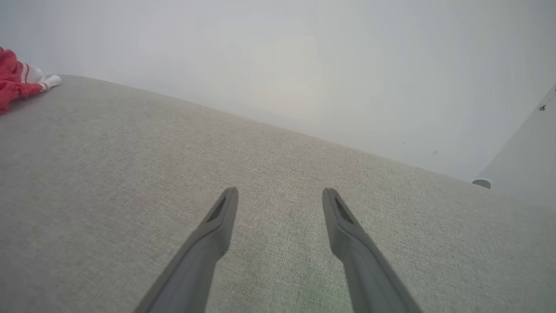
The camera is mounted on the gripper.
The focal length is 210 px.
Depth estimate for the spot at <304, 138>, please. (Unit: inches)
12.2 inches
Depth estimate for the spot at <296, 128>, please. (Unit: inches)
19.5 inches
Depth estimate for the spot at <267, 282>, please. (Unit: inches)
5.5 inches
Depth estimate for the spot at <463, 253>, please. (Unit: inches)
6.9 inches
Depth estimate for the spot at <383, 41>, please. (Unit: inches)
13.7 inches
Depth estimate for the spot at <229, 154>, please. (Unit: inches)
9.7 inches
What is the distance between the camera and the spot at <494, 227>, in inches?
8.2 inches
